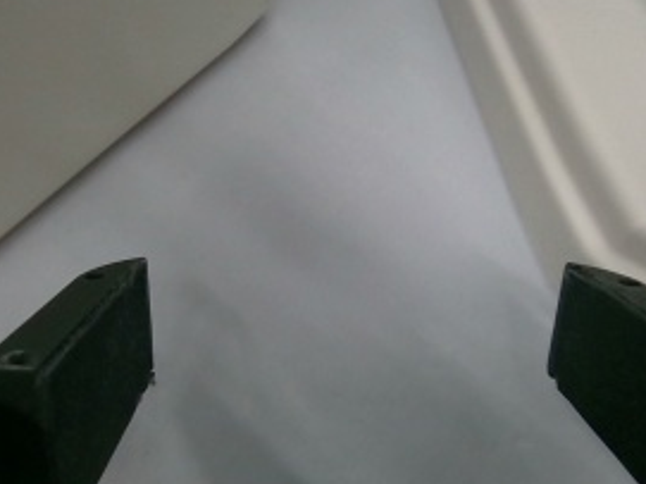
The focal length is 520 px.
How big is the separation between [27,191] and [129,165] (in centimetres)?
2.8

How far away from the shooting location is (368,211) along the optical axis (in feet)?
0.46

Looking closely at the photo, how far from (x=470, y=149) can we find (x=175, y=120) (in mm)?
86

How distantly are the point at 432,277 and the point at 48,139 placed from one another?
0.327 ft

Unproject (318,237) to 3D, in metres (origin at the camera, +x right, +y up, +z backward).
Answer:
(-0.001, 0.001, -0.135)

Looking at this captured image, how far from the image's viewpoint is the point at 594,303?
8.5 cm

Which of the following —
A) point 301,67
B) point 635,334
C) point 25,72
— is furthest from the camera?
point 301,67

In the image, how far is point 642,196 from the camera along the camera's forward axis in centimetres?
11.3

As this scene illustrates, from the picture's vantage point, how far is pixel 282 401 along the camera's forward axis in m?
0.12

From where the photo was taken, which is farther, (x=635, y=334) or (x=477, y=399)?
(x=477, y=399)

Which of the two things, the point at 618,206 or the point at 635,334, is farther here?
the point at 618,206

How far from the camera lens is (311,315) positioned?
12.6 centimetres

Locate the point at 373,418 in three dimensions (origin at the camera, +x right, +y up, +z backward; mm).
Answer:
(11, -39, -116)

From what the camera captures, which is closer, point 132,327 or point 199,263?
point 132,327

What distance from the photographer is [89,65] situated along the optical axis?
119 mm

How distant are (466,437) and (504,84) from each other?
0.303 feet

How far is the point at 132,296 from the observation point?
8.5cm

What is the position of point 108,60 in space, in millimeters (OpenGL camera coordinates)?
(-52, 44, -123)

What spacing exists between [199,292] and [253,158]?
1.64 inches

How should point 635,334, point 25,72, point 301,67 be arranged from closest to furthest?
point 635,334
point 25,72
point 301,67

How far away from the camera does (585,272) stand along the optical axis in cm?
9.2

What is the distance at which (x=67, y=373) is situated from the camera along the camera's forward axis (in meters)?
0.07
